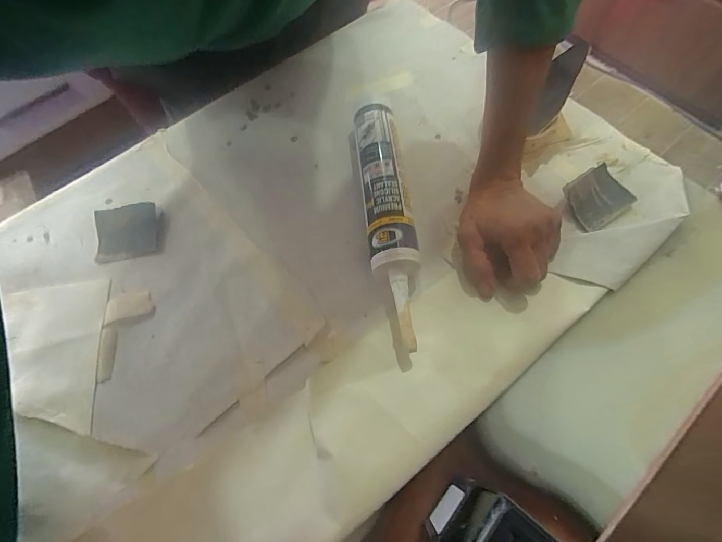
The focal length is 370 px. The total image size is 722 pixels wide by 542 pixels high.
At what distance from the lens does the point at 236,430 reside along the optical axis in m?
0.326

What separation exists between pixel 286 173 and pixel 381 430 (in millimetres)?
295

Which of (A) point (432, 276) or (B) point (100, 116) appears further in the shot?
(B) point (100, 116)

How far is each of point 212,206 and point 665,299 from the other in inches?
18.97

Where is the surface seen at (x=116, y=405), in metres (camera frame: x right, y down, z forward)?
(-0.220, 0.122, 0.337)

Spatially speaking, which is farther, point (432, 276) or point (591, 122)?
point (591, 122)

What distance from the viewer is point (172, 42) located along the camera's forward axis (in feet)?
1.071

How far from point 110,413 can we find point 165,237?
0.589 feet

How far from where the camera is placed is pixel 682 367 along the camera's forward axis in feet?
1.082

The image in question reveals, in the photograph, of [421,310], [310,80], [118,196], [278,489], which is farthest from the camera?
[310,80]

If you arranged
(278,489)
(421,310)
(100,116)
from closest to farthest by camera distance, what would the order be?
(278,489), (421,310), (100,116)

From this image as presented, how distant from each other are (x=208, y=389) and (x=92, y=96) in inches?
46.01

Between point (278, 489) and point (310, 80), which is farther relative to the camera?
point (310, 80)

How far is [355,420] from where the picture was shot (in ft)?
1.046

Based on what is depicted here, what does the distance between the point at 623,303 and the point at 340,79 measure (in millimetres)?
430

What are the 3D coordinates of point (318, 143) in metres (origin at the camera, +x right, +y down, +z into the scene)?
(-0.052, -0.157, 0.459)

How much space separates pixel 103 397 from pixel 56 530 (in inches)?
3.97

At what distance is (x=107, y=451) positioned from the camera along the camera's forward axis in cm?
32.3

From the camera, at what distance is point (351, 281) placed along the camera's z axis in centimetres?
38.3

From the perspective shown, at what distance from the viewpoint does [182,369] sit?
1.147 ft

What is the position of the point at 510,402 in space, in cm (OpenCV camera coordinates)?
(13.2, 11.6, 32.7)

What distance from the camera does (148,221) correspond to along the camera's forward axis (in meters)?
0.407

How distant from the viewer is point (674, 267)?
0.373m
